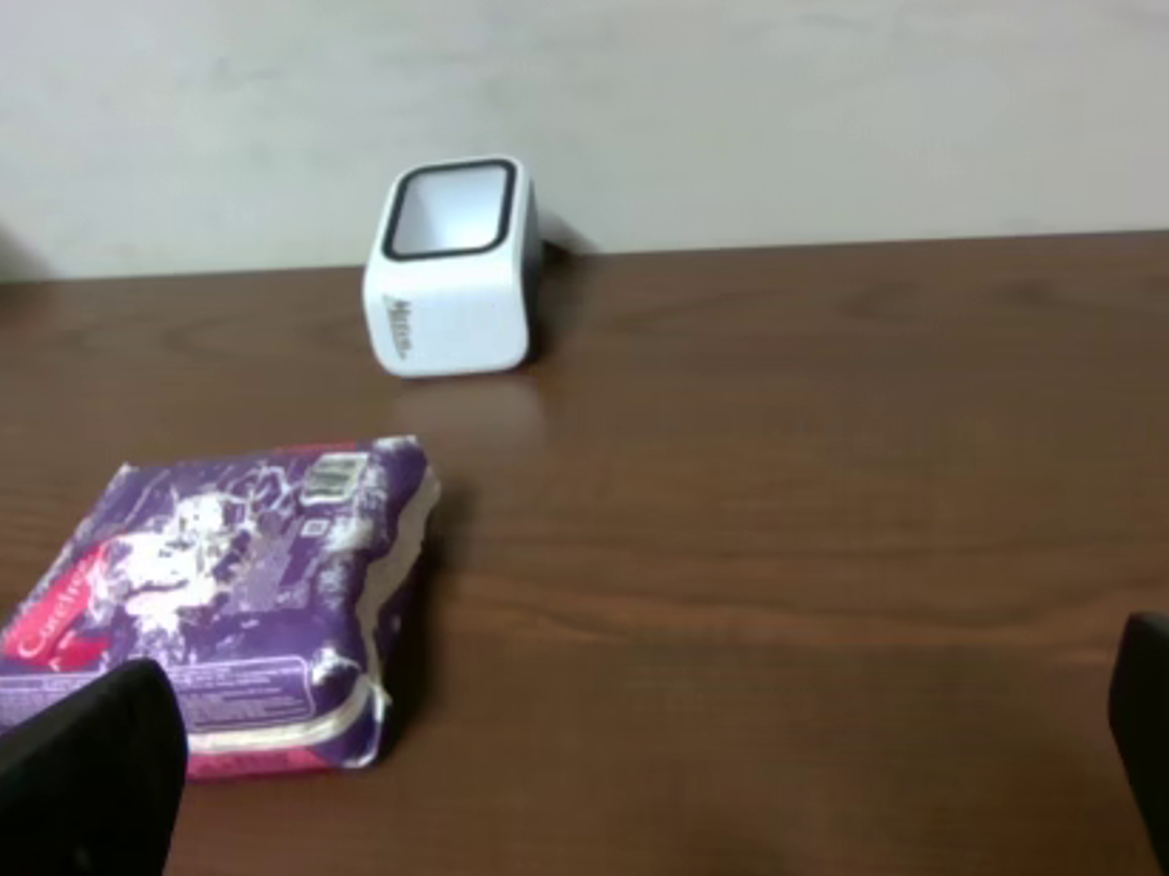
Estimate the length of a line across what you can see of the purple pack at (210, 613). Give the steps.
Actual size ≈ 12.7 cm
Endpoints: (6, 627), (406, 600)
Apparent size = √((406 − 6)² + (627 − 600)²) = 401 px
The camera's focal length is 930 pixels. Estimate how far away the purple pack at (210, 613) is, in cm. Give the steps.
Depth = focal length × actual size ÷ apparent size = 930 × 12.7 ÷ 401 = 29.5 cm
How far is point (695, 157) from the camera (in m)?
0.59
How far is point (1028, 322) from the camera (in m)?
0.48
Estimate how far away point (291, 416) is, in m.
0.50
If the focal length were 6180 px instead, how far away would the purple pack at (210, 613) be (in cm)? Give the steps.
Depth = focal length × actual size ÷ apparent size = 6180 × 12.7 ÷ 401 = 195.7 cm
